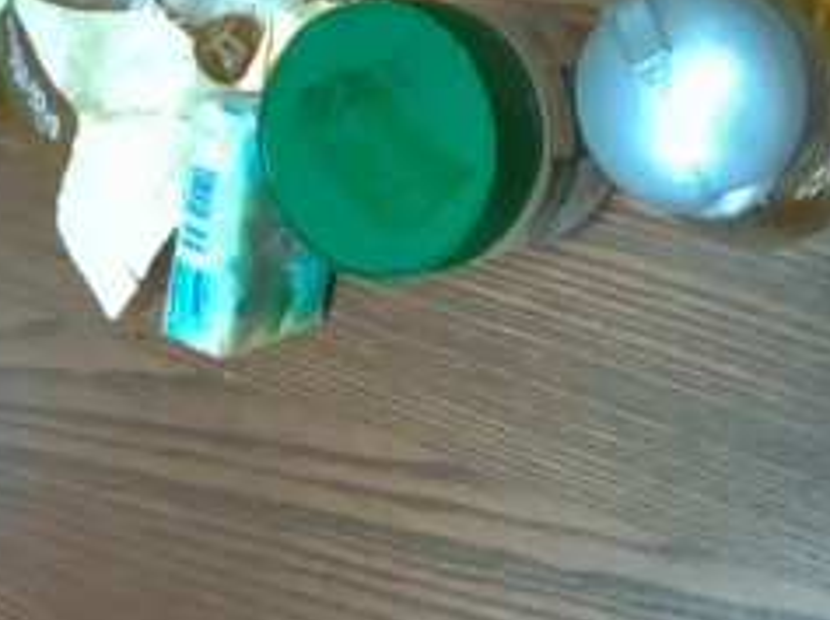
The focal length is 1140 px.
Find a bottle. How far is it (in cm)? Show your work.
Location: (429, 173)
Edges: (385, 1), (460, 263)
Span in pixels = √((460 - 385)² + (263 - 1)²) = 273 px
Physical span ≈ 6.2 cm
Depth = focal length × physical span / span in pixels = 1140 × 6.2 / 273 = 25.9 cm
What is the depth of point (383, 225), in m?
0.264
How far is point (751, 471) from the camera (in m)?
0.312
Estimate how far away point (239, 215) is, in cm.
32.6
